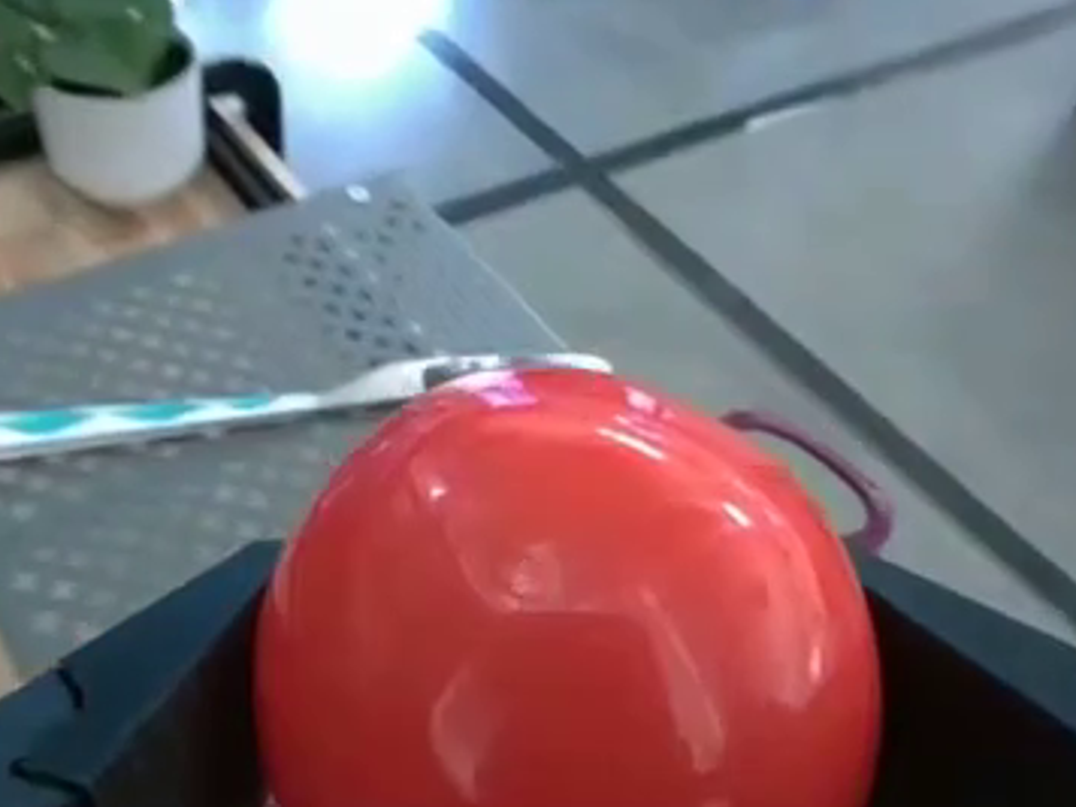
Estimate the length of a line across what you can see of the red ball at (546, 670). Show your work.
Actual span ≈ 5.0 cm
Edge pixels: (258, 670), (881, 670)
Span in pixels = 881 − 258 = 623 px
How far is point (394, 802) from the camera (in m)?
0.071
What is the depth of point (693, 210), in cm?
208.4
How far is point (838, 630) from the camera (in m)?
0.077
